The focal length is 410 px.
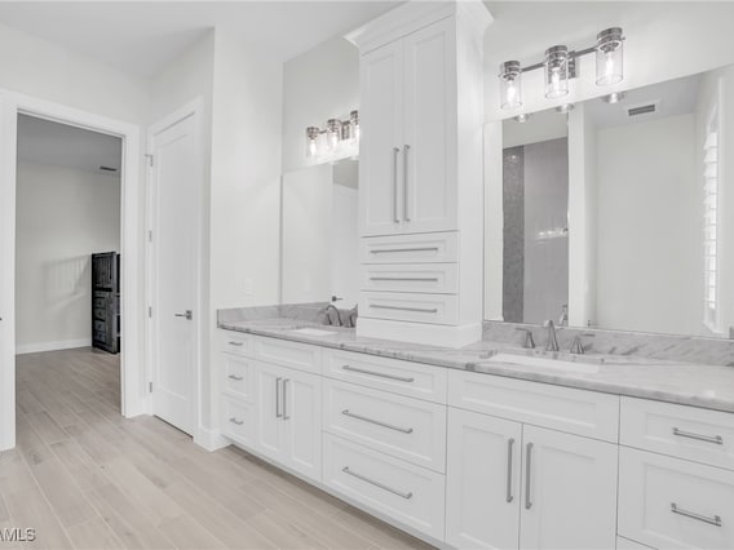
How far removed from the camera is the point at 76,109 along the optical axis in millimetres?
3019

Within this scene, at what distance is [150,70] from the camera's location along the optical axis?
3.30 m

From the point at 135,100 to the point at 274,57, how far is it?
4.11 feet

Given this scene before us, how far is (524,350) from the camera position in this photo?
1.90 metres

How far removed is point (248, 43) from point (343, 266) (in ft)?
5.85

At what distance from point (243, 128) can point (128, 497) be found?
7.92 ft

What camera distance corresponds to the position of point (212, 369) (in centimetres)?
276

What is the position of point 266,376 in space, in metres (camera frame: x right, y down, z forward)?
(-0.60, 0.60, 2.42)

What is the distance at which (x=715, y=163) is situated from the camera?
5.36 ft

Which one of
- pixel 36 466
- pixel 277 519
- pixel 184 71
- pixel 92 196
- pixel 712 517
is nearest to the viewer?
pixel 712 517

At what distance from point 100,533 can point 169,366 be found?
1434 millimetres

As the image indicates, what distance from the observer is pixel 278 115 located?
3194 mm

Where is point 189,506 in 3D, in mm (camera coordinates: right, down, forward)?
(-916, 1195, 2084)

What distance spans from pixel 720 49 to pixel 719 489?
162cm

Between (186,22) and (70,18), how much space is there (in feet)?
2.44

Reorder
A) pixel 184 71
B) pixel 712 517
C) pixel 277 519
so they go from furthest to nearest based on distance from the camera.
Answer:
pixel 184 71, pixel 277 519, pixel 712 517

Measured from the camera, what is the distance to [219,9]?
2.58 metres

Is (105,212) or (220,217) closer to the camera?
(220,217)

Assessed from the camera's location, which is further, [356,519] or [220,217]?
[220,217]

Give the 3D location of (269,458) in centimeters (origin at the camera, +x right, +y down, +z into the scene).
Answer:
(-58, 110, 242)

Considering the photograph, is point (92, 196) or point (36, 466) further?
point (92, 196)

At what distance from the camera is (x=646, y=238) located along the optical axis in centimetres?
177

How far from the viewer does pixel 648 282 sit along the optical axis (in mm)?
1765
